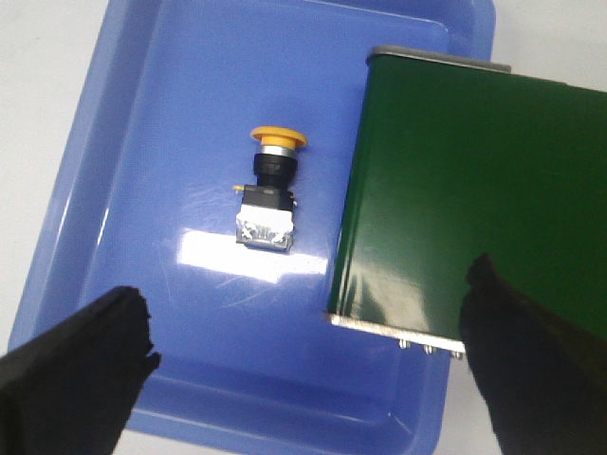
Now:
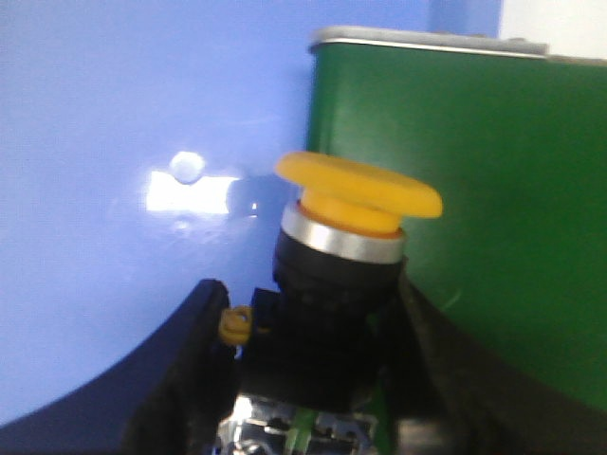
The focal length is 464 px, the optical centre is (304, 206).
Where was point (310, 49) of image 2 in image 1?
[367, 61]
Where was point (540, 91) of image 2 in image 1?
[502, 91]
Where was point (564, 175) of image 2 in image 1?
[515, 141]
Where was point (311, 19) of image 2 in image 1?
hidden
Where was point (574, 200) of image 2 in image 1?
[521, 156]
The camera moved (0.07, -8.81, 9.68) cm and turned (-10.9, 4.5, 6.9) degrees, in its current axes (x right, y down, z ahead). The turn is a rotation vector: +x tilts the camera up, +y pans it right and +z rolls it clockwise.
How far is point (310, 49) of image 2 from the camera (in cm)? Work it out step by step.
In image 1: (367, 61)
Lens distortion: small
Without the rotation = (367, 61) rotated by (10.9, -4.5, -6.9) degrees = (309, -47)
Parallax in y = -47 − 49 = -96 px
Pixels from centre = -47 − 206 = -253 px
Depth = (focal length × move down − pixels from centre × move ahead) ÷ parallax = (464 × (-8.81) − (-253) × 9.68) ÷ (-96) = (-4087.84 − (-2449.04)) ÷ (-96) = -1638.8 ÷ (-96) = 17.1 cm
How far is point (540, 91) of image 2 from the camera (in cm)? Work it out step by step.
In image 1: (502, 91)
Lens distortion: small
Without the rotation = (502, 91) rotated by (10.9, -4.5, -6.9) degrees = (452, -26)
Parallax in y = -26 − 91 = -117 px
Pixels from centre = -26 − 206 = -232 px
Depth = (focal length × move down − pixels from centre × move ahead) ÷ parallax = (464 × (-8.81) − (-232) × 9.68) ÷ (-117) = (-4087.84 − (-2245.76)) ÷ (-117) = -1842.08 ÷ (-117) = 15.7 cm
